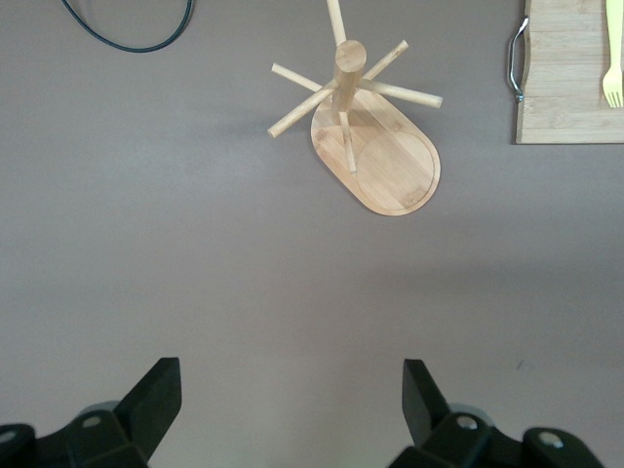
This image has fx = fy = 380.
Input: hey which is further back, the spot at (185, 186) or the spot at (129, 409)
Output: My answer is the spot at (185, 186).
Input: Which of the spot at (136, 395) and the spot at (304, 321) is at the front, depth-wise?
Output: The spot at (136, 395), by the look of it.
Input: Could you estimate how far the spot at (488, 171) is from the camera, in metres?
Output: Looks like 0.582 m.
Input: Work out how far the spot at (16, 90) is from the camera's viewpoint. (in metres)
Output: 0.582 m.
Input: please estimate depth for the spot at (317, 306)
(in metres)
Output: Close to 0.621 m.
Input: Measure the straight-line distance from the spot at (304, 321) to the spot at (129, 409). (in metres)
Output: approx 0.519 m
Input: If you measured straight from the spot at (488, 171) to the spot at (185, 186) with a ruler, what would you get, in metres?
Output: approx 0.475 m
